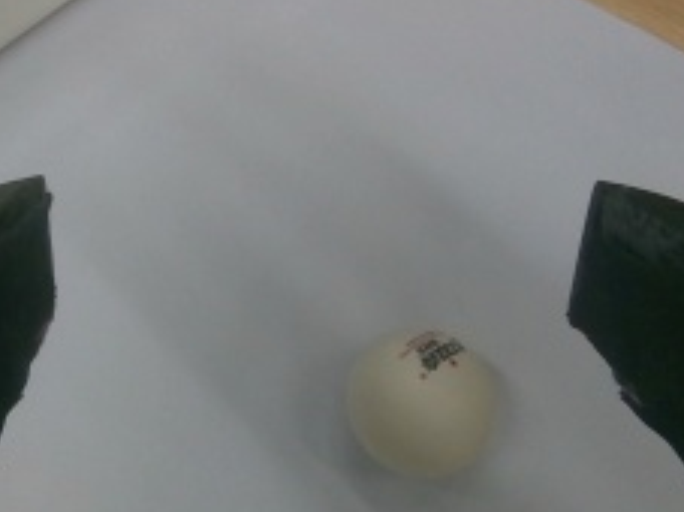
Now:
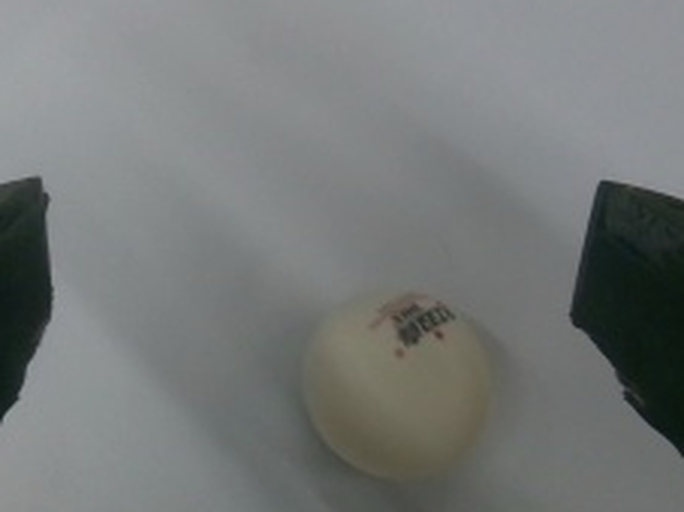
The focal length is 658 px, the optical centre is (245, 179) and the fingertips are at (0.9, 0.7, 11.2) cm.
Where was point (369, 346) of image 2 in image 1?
[398, 372]
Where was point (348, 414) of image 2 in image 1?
[383, 424]
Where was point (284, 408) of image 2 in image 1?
[327, 426]
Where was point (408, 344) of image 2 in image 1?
[429, 370]
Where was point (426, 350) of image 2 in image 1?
[443, 374]
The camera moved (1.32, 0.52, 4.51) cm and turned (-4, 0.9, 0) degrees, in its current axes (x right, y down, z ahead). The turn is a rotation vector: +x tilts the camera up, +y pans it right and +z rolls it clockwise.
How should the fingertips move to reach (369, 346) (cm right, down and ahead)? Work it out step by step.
Same point in image 1: (398, 372)
Lens distortion: small
Without the rotation = (398, 372) rotated by (4, -0.9, 0) degrees = (385, 322)
Parallax in y = 322 - 346 = -24 px
Pixels from centre = 322 - 179 = 143 px
Depth = (focal length * move down - pixels from centre * move ahead) / parallax = (658 * 0.52 - 143 * 4.51) / (-24) = (342.16 - 644.93) / (-24) = -302.77 / (-24) = 12.6 cm
Right of the camera = (x - centre x) * depth / focal length = (369 - 245) * 12.6 / 658 = 2.4 cm
Down from the camera = (y - centre y) * depth / focal length = (346 - 179) * 12.6 / 658 = 3.2 cm
From the fingertips = (right, down, depth) - fingertips = (2.4, 3.2, 12.6) - (0.9, 0.7, 11.2) = (1.5, 2.5, 1.4) cm
Between the fingers? no
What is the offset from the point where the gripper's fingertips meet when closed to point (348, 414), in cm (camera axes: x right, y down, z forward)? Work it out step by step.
Same point in image 1: (383, 424)
Lens distortion: small
Without the rotation = (383, 424) rotated by (4, -0.9, 0) degrees = (369, 372)
Parallax in y = 372 - 414 = -42 px
Pixels from centre = 372 - 179 = 193 px
Depth = (focal length * move down - pixels from centre * move ahead) / parallax = (658 * 0.52 - 193 * 4.51) / (-42) = (342.16 - 870.43) / (-42) = -528.27 / (-42) = 12.6 cm
Right of the camera = (x - centre x) * depth / focal length = (348 - 245) * 12.6 / 658 = 2.0 cm
Down from the camera = (y - centre y) * depth / focal length = (414 - 179) * 12.6 / 658 = 4.5 cm
From the fingertips = (right, down, depth) - fingertips = (2.0, 4.5, 12.6) - (0.9, 0.7, 11.2) = (1.1, 3.8, 1.4) cm
Between the fingers? no
